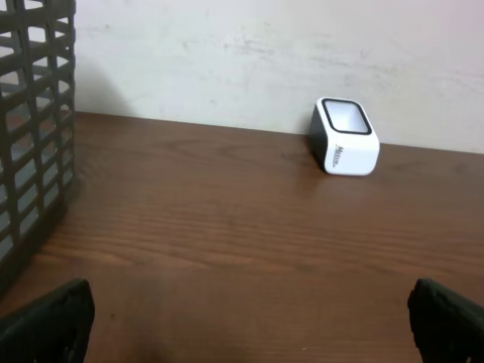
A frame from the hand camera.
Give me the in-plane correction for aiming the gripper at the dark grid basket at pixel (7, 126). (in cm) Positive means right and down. [-16.1, -1.0]
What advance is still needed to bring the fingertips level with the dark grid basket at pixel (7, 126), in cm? 14.1
